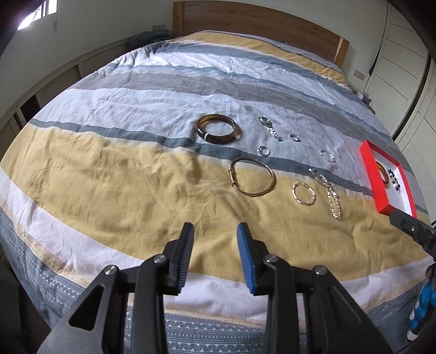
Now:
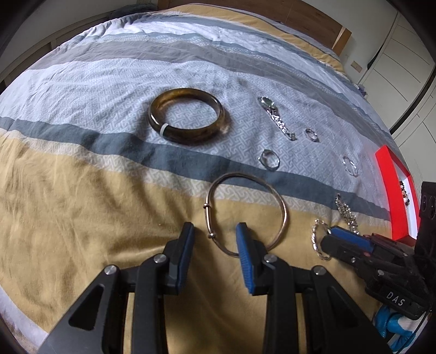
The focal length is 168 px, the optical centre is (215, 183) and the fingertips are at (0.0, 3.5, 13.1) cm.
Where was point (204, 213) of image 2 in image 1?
[229, 173]
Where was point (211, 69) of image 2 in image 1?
[228, 100]
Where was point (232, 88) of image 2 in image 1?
[241, 112]
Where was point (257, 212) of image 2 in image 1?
[257, 174]
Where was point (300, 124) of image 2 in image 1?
[286, 132]
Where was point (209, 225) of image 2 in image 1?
[231, 178]
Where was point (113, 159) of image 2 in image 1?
[180, 149]
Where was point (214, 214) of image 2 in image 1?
[234, 174]
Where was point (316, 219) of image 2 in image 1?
[296, 181]
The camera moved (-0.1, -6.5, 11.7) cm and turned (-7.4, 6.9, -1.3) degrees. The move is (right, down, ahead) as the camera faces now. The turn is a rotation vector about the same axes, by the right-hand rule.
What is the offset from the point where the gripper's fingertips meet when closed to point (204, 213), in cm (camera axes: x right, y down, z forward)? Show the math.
Match in image 1: (229, 173)
Lens distortion: small
Without the rotation = (229, 173) rotated by (7.4, -6.9, 1.3) degrees = (209, 151)
Disparity in y = 151 - 213 = -62 px
Pixels from centre = 151 - 183 = -32 px
Depth = (focal length * move down - pixels from centre * move ahead) / disparity = (168 * (-6.5) - (-32) * 11.7) / (-62) = (-1092 - (-374.4)) / (-62) = -717.6 / (-62) = 11.6 cm
Right of the camera = (x - centre x) * depth / focal length = (204 - 215) * 11.6 / 168 = -0.8 cm
Down from the camera = (y - centre y) * depth / focal length = (213 - 183) * 11.6 / 168 = 2.1 cm
Offset = (right, down, depth) - fingertips = (-0.8, 2.1, 11.6) - (0.0, 3.5, 13.1) = (-0.8, -1.4, -1.5) cm
Would closing now pinch that exact spot? maybe
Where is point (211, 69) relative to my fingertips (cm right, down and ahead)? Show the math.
Match in image 1: (228, 100)
Lens distortion: too large to triangulate
Depth by eye ≈ 20.4 cm
Right of the camera ≈ -0.6 cm
Down from the camera ≈ -16.7 cm
Offset = (right, down, depth) - fingertips = (-0.6, -16.7, 20.4) - (0.0, 3.5, 13.1) = (-0.6, -20.2, 7.3) cm
Would closing now pinch that exact spot? no
